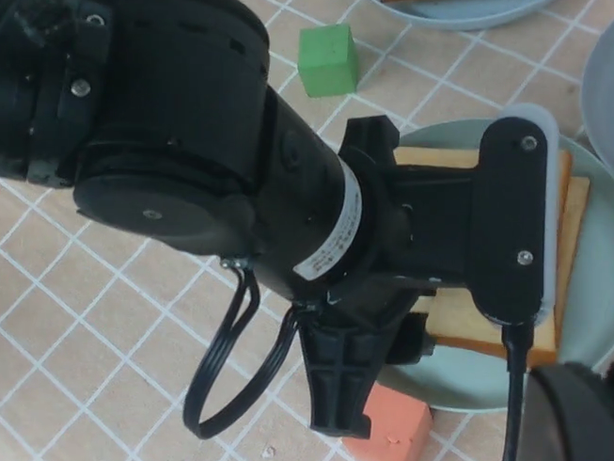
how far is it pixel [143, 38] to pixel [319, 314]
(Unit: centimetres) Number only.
16.1
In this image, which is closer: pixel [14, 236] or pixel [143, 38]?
pixel [143, 38]
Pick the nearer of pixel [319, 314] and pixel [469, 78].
pixel [319, 314]
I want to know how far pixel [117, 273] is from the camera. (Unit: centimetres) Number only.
57.9
